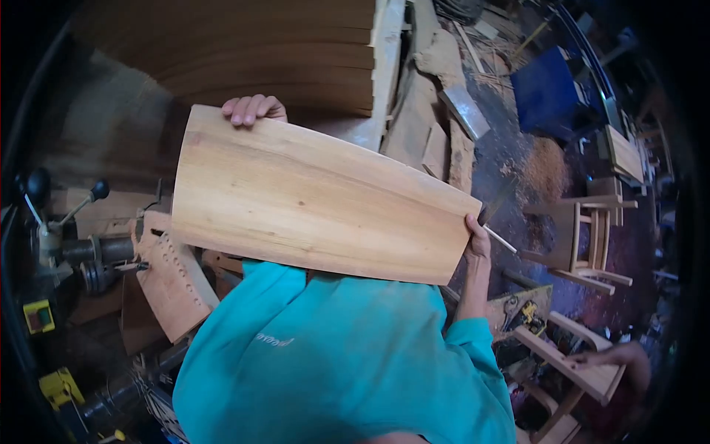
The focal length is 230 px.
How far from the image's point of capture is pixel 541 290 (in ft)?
2.62

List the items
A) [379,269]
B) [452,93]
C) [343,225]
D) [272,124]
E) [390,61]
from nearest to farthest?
[272,124] < [343,225] < [379,269] < [390,61] < [452,93]

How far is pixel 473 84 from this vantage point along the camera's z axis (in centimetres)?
122.3

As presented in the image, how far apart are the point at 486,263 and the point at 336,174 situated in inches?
14.43

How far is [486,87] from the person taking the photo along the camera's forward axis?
120.1 centimetres

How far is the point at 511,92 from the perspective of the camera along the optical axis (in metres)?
1.15

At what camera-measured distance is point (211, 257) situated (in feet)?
2.32

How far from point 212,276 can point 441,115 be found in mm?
1364

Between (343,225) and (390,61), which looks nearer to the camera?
(343,225)

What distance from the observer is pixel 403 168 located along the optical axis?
33.5 cm

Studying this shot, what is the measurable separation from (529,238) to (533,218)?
153mm

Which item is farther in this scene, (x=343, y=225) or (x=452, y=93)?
(x=452, y=93)

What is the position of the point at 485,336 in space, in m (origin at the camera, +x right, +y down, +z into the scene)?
(0.290, 0.215, 0.374)

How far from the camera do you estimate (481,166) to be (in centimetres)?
127.5

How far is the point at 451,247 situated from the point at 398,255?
121 mm

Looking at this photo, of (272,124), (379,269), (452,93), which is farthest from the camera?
(452,93)

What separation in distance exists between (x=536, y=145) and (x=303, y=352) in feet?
6.19

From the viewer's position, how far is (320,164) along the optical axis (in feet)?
0.97

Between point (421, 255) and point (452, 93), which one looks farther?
point (452, 93)

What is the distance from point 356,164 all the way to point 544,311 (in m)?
1.25

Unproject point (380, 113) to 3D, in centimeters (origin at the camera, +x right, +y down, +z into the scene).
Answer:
(8.6, -29.4, 50.4)

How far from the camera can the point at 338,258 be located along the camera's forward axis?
0.36 metres

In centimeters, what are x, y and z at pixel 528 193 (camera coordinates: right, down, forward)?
(130.5, -28.6, 122.9)
